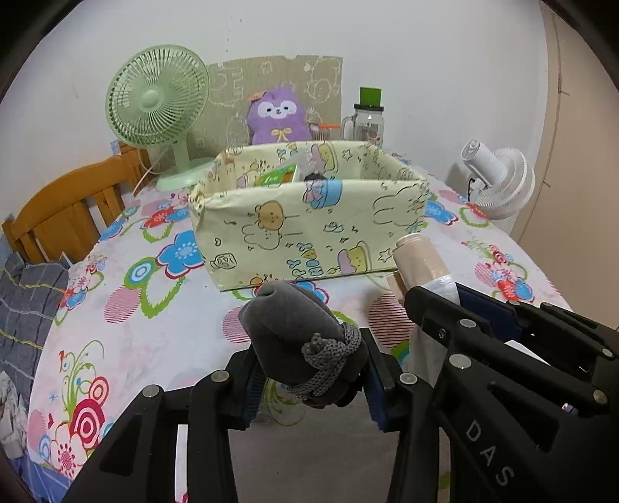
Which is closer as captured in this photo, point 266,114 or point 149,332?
point 149,332

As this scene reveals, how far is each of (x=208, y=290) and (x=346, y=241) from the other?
0.140 m

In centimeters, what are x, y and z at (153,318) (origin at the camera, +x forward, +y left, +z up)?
(19.2, 15.4, -4.7)

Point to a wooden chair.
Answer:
[66,217]

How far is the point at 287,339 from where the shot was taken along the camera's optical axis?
8.2 centimetres

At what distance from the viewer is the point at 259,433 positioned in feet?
0.414

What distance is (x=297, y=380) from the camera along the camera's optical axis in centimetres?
8.2

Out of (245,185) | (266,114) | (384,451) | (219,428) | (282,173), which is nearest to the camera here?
(219,428)

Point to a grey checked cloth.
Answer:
[27, 306]

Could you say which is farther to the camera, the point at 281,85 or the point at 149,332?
the point at 281,85

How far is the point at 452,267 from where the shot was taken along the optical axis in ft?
0.786

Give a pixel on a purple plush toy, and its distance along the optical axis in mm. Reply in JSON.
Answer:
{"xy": [279, 116], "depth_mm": 451}

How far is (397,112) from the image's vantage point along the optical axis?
1.879ft

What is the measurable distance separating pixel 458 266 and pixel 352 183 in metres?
0.172

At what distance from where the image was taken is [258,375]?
0.087m

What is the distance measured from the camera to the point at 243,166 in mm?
273

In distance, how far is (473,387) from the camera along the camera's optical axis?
4.3cm

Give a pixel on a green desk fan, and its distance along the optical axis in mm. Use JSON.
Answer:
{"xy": [157, 97], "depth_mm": 263}

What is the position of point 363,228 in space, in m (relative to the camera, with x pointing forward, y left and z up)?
(0.190, -0.042, 0.034)

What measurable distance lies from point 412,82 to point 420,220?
2.110ft

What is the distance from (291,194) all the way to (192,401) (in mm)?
136
